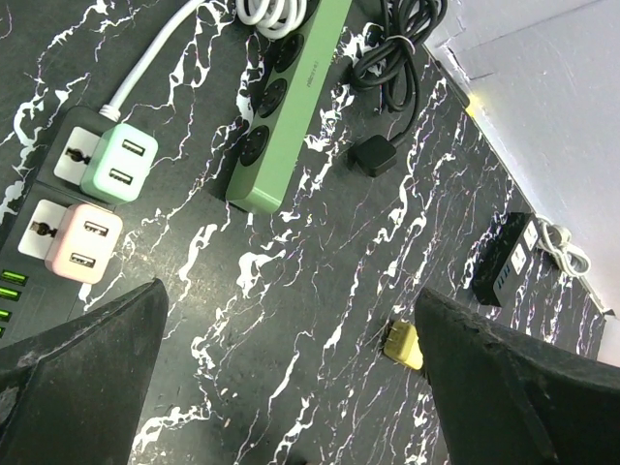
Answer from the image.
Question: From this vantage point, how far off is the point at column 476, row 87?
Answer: 570 millimeters

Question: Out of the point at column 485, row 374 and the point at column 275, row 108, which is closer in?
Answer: the point at column 485, row 374

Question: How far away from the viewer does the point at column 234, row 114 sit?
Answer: 354 millimeters

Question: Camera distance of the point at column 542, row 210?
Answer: 713 millimeters

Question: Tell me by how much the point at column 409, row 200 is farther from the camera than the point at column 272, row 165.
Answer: 176 millimeters

